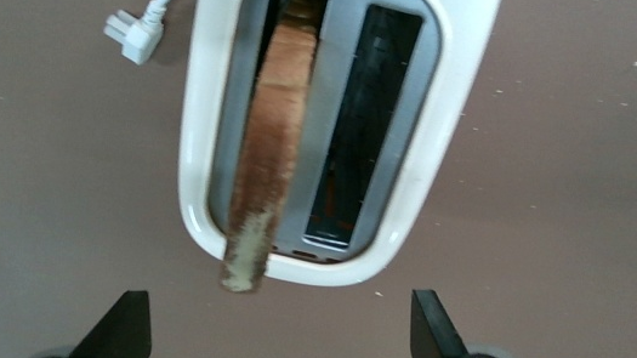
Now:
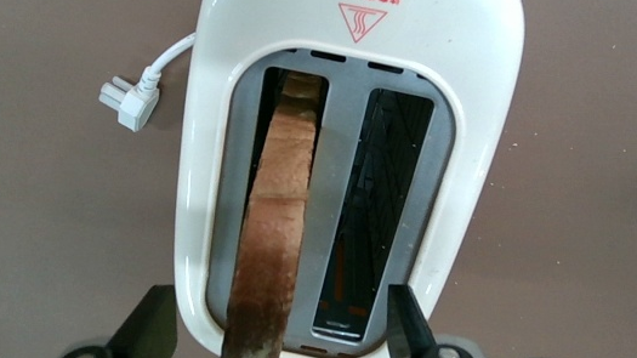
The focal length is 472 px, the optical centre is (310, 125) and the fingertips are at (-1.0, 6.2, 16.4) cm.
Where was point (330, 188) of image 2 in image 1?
[327, 93]
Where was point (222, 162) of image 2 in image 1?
[228, 69]
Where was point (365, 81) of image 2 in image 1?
out of view
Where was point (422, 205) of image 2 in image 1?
[409, 117]
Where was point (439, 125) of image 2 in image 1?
[428, 40]
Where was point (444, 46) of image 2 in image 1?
out of view
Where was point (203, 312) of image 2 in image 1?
[204, 215]
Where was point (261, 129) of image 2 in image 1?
[265, 40]
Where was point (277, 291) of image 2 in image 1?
[279, 160]
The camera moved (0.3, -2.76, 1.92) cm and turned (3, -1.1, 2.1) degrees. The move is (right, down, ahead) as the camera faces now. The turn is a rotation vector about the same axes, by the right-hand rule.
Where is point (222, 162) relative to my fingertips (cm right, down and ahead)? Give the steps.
Same point in image 1: (228, 69)
Lens distortion: small
Corrected for the turn = (228, 69) rotated by (-3, 1.1, -2.1) degrees = (236, 97)
Disparity in y = 97 - 162 = -65 px
Pixels from centre = 97 - 125 = -28 px
Depth = (focal length * move down - pixels from centre * move ahead) / disparity = (472 * (-2.76) - (-28) * 1.92) / (-65) = (-1302.72 - (-53.76)) / (-65) = -1248.96 / (-65) = 19.2 cm
Right of the camera = (x - centre x) * depth / focal length = (222 - 310) * 19.2 / 472 = -3.6 cm
Down from the camera = (y - centre y) * depth / focal length = (162 - 125) * 19.2 / 472 = 1.5 cm
From the fingertips = (right, down, depth) - fingertips = (-3.6, 1.5, 19.2) - (-1.0, 6.2, 16.4) = (-2.6, -4.7, 2.8) cm
Between the fingers? no
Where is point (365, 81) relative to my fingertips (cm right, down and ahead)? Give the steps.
Same point in image 1: out of view, so can't triangulate
Depth by eye ~ 17.9 cm
Right of the camera = (x - centre x) * depth / focal length = (365 - 310) * 17.9 / 472 = 2.1 cm
Down from the camera = (y - centre y) * depth / focal length = (81 - 125) * 17.9 / 472 = -1.7 cm
From the fingertips = (right, down, depth) - fingertips = (2.1, -1.7, 17.9) - (-1.0, 6.2, 16.4) = (3.1, -7.9, 1.5) cm
Between the fingers? no
